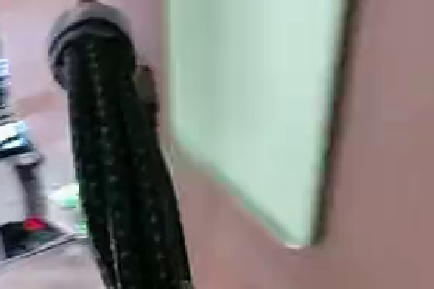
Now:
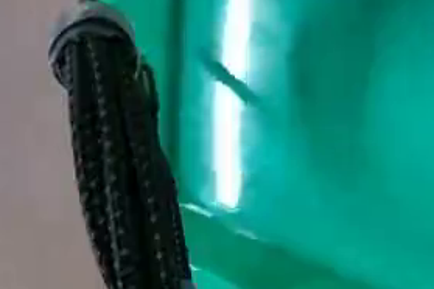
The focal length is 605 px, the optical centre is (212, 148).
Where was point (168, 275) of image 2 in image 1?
moved
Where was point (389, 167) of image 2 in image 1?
out of view
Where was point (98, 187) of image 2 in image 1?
moved
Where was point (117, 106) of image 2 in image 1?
moved
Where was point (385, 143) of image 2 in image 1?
out of view
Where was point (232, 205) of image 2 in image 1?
out of view
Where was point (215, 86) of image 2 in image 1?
out of view
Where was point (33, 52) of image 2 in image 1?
out of view
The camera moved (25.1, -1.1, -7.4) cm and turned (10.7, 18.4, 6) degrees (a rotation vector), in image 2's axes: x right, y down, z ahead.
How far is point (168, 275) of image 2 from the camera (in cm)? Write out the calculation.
In image 1: it moved, so can't triangulate
Depth by eye ≈ 13.4 cm
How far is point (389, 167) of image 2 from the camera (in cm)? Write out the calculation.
In image 1: out of view, so can't triangulate
Depth by eye ≈ 24.2 cm
